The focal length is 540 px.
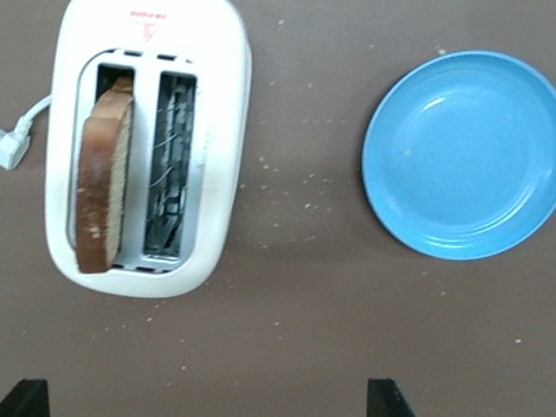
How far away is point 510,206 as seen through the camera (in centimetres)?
54.3

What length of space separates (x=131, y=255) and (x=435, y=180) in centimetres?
30.9

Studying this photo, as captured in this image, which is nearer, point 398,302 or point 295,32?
point 295,32

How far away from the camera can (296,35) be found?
0.501 metres

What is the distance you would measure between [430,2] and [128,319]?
0.429 meters

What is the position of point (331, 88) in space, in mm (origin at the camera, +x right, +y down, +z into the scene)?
(51, -115, 514)

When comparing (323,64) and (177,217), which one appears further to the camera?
(323,64)

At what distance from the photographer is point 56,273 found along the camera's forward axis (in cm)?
53.3

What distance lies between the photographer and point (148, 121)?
1.159ft

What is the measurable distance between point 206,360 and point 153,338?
60mm

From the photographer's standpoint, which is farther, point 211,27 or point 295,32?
point 295,32

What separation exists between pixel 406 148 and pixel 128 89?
0.280 meters

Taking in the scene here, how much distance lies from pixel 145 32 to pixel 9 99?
23.0cm

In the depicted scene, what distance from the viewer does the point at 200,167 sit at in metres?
0.362

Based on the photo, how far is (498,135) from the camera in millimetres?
528

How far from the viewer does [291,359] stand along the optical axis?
573mm

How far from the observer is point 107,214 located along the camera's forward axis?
294 mm

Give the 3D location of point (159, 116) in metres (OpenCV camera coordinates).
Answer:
(-0.082, -0.064, 0.364)

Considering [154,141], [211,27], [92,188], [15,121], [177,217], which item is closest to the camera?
[92,188]

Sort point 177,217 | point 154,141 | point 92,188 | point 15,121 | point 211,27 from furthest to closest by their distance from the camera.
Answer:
point 15,121 > point 177,217 > point 154,141 > point 211,27 > point 92,188

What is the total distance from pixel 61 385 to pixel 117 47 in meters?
0.387

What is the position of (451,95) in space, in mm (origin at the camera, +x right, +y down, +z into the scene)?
(163, -108, 516)

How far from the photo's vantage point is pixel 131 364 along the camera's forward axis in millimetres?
561
